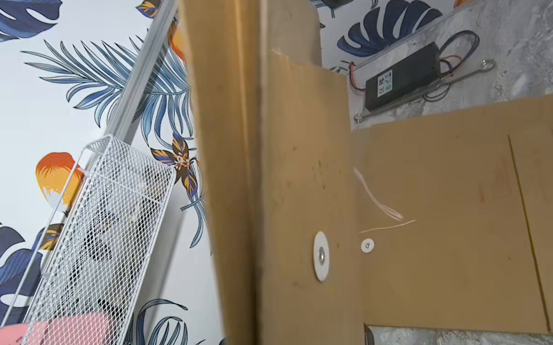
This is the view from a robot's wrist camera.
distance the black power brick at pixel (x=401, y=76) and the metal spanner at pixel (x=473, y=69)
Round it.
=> 12 cm
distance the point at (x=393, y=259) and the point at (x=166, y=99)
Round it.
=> 51 cm
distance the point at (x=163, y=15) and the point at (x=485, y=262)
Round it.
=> 68 cm
